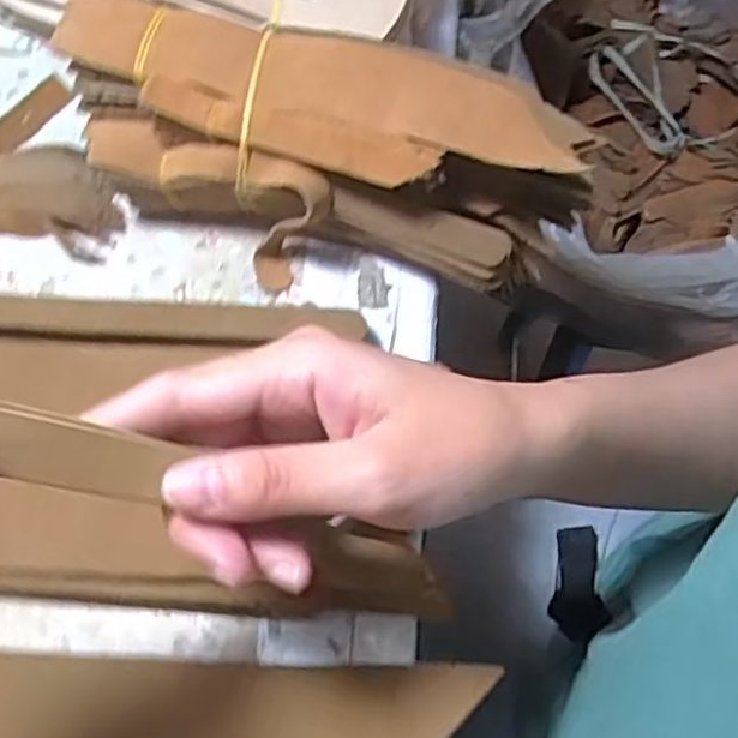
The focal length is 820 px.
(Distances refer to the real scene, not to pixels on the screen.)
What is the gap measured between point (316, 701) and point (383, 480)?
5.52 inches

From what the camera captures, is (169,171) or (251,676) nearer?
(251,676)

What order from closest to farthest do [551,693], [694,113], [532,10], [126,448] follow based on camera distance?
1. [126,448]
2. [551,693]
3. [532,10]
4. [694,113]

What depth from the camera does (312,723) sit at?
1.045ft

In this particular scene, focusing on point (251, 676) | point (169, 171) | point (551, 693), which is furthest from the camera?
point (551, 693)

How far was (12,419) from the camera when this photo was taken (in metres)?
0.207

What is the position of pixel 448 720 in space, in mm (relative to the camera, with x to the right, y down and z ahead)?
(30, 132, 318)

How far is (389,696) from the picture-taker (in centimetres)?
32.3

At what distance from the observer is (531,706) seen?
45.5 centimetres

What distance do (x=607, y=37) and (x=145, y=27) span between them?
49.9 cm

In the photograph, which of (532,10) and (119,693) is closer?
(119,693)

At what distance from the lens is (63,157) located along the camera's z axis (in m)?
0.412

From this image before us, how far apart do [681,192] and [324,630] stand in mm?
517

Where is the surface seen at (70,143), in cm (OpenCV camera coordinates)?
(-15.1, -11.4, 41.8)

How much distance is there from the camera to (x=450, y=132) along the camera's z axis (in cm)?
33.7

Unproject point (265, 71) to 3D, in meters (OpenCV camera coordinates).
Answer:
(-0.044, -0.128, 0.350)

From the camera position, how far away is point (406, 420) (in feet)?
0.760

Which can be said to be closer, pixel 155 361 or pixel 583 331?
pixel 155 361

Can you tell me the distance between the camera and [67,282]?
1.325 feet

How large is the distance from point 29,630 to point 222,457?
0.165 meters

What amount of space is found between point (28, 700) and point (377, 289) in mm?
221

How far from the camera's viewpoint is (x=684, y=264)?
556 millimetres

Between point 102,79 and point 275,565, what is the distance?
0.248 meters
